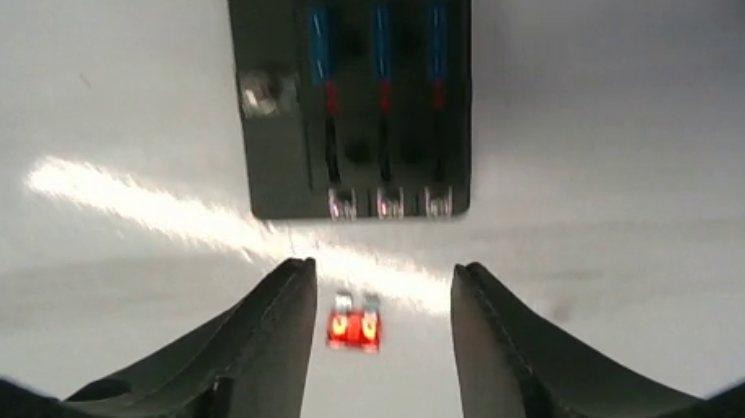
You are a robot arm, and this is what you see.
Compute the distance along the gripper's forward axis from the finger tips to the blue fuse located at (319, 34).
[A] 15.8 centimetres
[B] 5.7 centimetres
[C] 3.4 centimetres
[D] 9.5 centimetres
[B]
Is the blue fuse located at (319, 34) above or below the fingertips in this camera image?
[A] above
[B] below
[A]
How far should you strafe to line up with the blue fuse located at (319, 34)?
1.4 centimetres to the left
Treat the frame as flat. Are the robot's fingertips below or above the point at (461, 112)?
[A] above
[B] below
[B]
